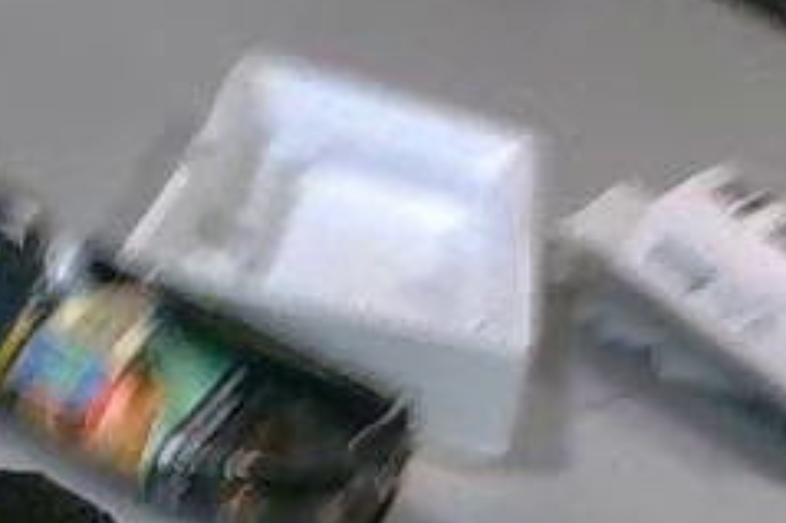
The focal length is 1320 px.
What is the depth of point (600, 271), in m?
0.36
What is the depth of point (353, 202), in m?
0.43
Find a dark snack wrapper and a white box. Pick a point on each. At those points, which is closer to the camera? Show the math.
Dark snack wrapper: at (241, 435), depth ≈ 27.6 cm
White box: at (360, 218), depth ≈ 41.9 cm
Compare the depths: 27.6 < 41.9
Closer to the camera: dark snack wrapper
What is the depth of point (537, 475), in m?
0.33
